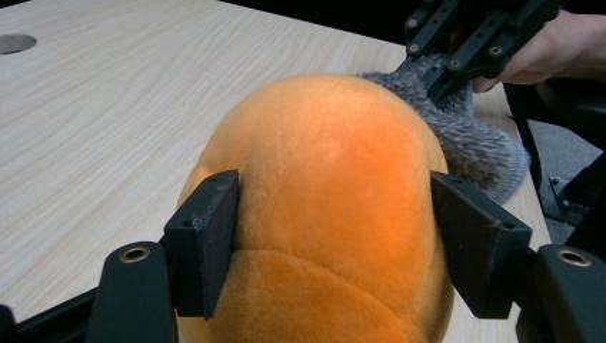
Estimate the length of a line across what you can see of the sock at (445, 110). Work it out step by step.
Actual size ~ 9.4 cm
Opposite edges: (402, 64), (516, 187)
Apparent size = sqrt((516 - 402)**2 + (187 - 64)**2) = 168 px
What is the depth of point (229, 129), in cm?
10.0
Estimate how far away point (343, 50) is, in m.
0.397
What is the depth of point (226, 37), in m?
0.384
